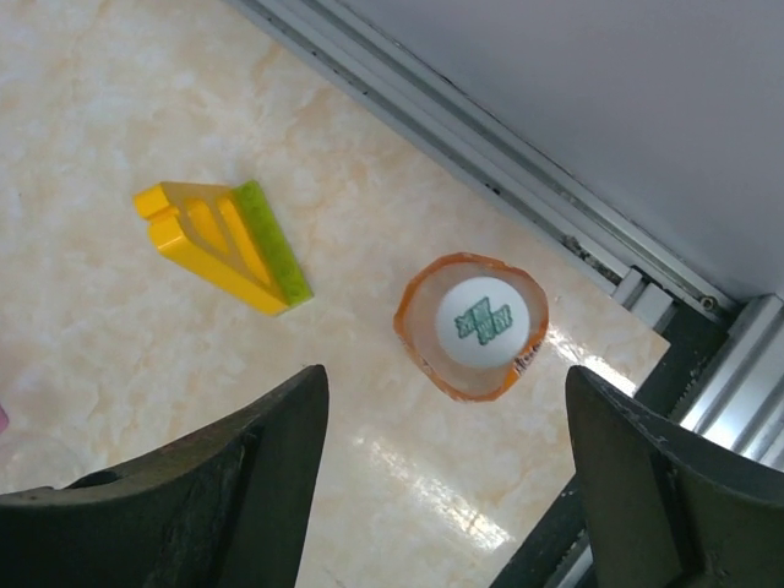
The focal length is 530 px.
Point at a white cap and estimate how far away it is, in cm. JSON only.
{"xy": [484, 312], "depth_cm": 16.5}
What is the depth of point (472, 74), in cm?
38.7
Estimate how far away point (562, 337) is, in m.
0.389
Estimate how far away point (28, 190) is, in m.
0.390
